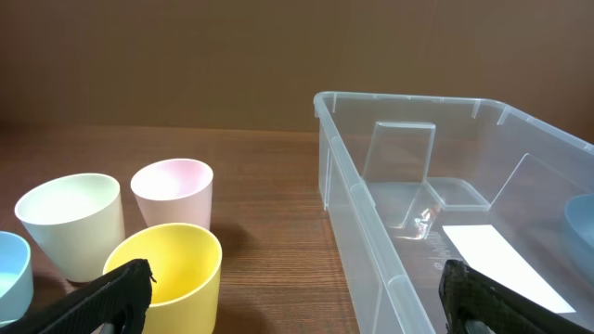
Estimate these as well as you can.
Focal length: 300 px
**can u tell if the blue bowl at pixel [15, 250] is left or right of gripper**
Left.

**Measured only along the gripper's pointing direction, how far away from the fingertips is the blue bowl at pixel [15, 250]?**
13.6 cm.

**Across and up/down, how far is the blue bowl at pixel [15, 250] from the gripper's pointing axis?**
25.2 cm left; 11.1 cm down.

